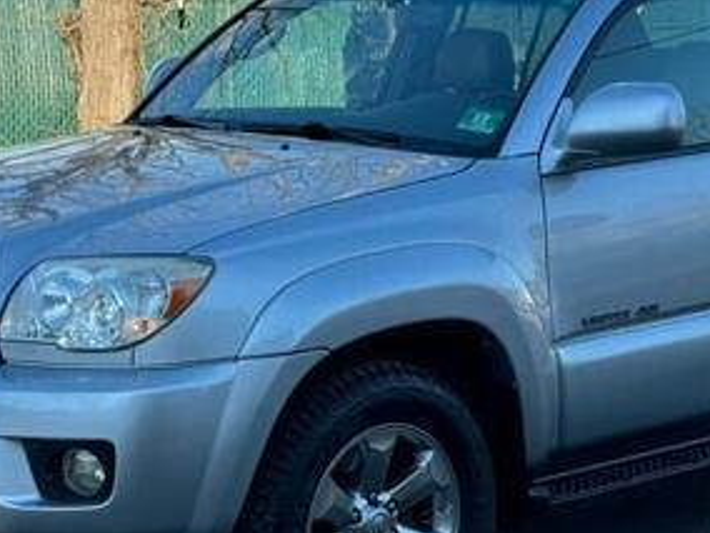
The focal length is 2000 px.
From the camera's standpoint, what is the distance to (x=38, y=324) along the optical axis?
4573 millimetres

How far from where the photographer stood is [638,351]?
17.7 feet

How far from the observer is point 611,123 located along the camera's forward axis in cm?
520

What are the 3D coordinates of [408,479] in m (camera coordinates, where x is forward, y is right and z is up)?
(5.04, 0.14, -0.54)

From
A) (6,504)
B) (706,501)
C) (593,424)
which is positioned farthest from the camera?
(706,501)

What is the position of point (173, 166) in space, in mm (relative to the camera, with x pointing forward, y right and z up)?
(5299, -479, 265)

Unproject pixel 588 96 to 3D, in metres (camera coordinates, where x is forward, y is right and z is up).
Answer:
(5.37, 0.63, 0.46)

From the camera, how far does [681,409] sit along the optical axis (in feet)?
18.3

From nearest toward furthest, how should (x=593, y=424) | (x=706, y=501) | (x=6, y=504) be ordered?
(x=6, y=504), (x=593, y=424), (x=706, y=501)

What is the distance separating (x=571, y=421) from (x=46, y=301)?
1510 millimetres

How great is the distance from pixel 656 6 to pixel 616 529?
1.74 m

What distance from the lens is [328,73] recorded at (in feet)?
19.6

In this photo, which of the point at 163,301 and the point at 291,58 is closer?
the point at 163,301

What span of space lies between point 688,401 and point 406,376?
105cm

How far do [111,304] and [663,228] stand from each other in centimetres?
168

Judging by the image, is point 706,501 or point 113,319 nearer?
point 113,319

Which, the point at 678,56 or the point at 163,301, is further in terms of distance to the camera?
the point at 678,56

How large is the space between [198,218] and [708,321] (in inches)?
63.8

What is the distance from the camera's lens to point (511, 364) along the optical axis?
5.13 metres

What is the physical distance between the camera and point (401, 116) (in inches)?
219

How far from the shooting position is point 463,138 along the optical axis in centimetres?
536

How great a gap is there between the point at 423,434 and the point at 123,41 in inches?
350

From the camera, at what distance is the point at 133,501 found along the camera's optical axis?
4.49 metres
